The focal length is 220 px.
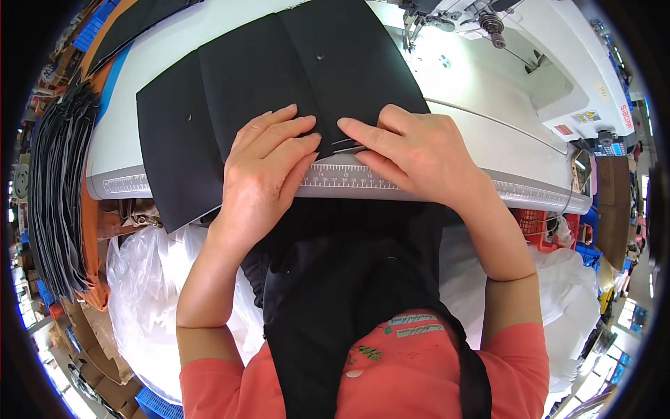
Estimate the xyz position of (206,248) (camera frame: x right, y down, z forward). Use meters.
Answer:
(-0.140, 0.034, 0.200)

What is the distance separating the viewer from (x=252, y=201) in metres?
0.162

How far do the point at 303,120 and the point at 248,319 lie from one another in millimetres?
463

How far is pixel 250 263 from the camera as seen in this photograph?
0.452 metres

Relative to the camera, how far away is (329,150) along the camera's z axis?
21.1 centimetres

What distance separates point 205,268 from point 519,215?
2.681ft

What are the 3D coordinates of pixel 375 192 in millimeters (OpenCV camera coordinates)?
(46, -29, 249)

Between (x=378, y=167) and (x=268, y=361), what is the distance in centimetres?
22.9

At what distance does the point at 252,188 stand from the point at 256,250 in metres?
0.319

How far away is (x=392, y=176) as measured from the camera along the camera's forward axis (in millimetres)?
192

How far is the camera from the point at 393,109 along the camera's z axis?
0.538ft

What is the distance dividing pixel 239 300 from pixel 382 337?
1.250ft

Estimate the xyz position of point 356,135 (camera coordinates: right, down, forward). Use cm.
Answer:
(1.8, -7.3, 18.3)

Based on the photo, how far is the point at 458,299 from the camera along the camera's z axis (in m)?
0.429

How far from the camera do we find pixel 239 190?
0.160m

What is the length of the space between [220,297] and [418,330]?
0.814ft

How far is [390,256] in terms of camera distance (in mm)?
372

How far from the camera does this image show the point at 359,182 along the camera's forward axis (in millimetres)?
226
